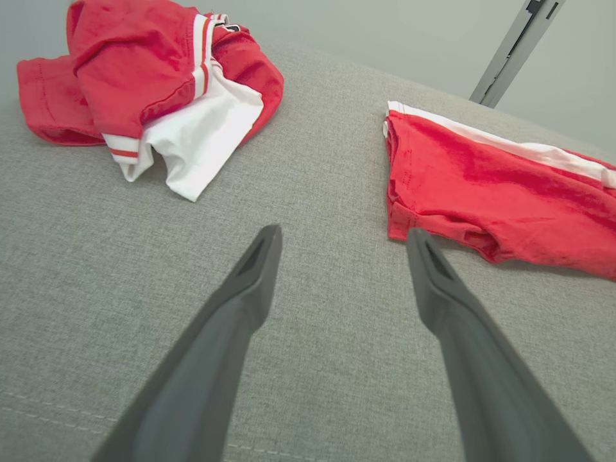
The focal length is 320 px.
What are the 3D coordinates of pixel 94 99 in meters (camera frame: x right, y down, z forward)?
(-0.144, -0.089, 0.215)

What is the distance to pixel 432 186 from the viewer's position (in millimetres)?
256

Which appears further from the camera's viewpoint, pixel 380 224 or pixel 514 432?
pixel 380 224

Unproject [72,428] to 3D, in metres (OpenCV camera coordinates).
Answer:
(-0.111, 0.094, 0.152)

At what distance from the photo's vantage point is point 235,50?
0.27 metres

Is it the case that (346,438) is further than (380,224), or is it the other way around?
(380,224)

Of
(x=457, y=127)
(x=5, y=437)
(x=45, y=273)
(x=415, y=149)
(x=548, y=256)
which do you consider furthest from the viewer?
(x=457, y=127)

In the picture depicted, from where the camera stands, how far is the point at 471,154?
276 mm

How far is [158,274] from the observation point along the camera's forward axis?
188 millimetres

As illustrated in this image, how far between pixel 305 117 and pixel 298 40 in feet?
1.94

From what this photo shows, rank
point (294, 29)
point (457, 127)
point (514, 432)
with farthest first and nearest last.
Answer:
point (294, 29)
point (457, 127)
point (514, 432)

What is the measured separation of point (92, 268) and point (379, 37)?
783 millimetres

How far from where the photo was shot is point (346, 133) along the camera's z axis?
296 millimetres

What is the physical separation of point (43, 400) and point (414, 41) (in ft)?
2.83

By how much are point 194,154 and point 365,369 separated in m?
0.18

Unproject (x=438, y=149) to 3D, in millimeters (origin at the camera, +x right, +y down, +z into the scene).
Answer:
(124, -78, 287)

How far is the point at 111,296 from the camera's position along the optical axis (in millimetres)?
179

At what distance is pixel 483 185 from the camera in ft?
0.87

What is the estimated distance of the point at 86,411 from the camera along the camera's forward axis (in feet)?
0.51

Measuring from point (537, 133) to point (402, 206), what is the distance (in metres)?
0.34

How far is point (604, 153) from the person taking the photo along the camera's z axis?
44.6cm

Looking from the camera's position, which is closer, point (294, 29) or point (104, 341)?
point (104, 341)

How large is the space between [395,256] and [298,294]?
76 millimetres
